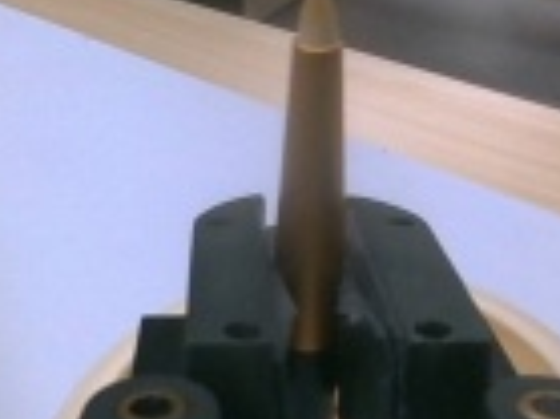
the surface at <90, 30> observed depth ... 0.546 metres.
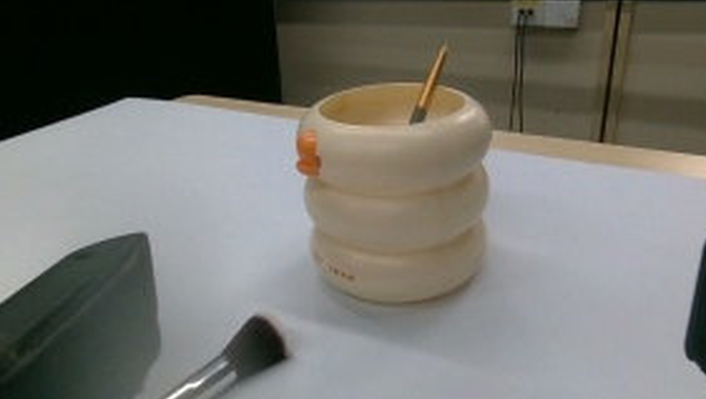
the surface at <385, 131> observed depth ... 0.254 metres.
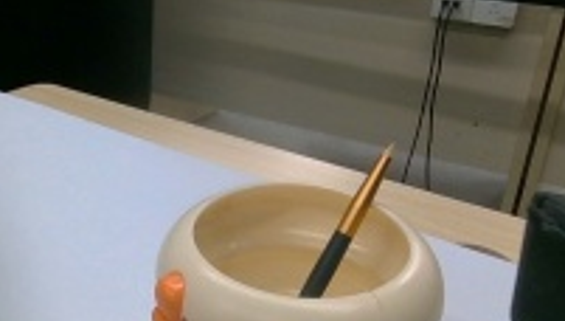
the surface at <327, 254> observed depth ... 0.243 metres.
